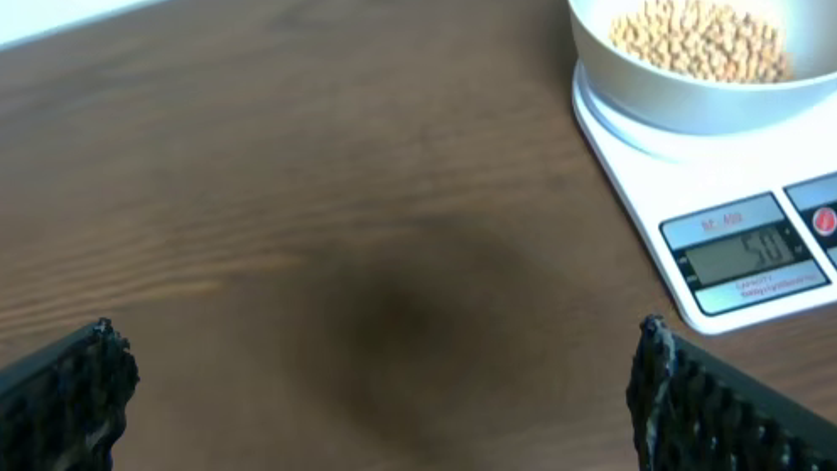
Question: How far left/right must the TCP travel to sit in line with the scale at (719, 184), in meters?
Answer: 0.189m right

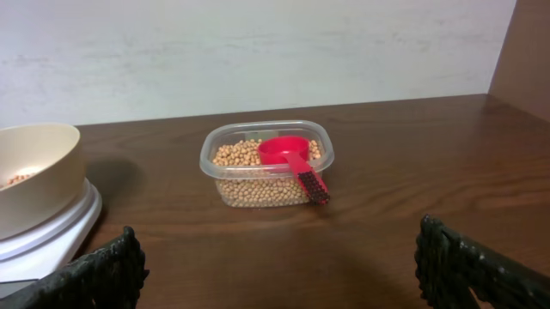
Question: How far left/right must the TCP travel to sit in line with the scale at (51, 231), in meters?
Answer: 0.233m left

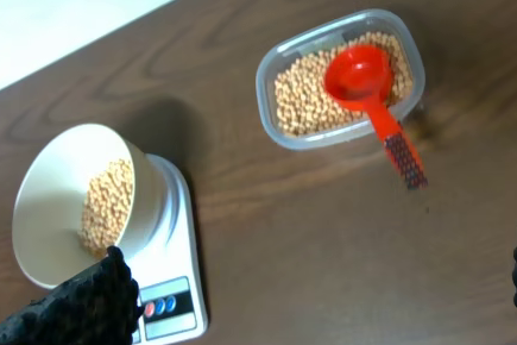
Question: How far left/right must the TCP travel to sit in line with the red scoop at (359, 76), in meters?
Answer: 0.045m right

